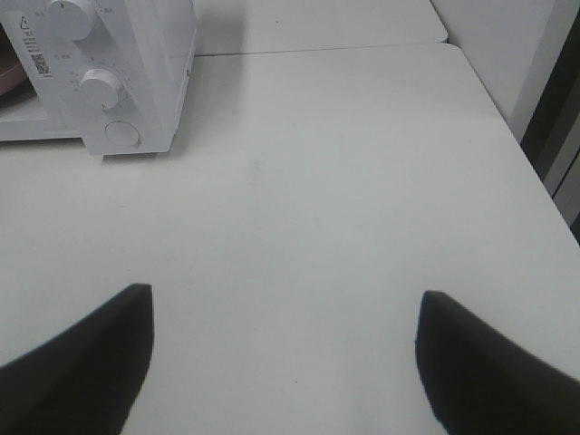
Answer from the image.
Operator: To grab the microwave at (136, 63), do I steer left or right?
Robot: Hmm, left.
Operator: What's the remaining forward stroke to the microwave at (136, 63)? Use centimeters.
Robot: That'd be 36.2 cm.
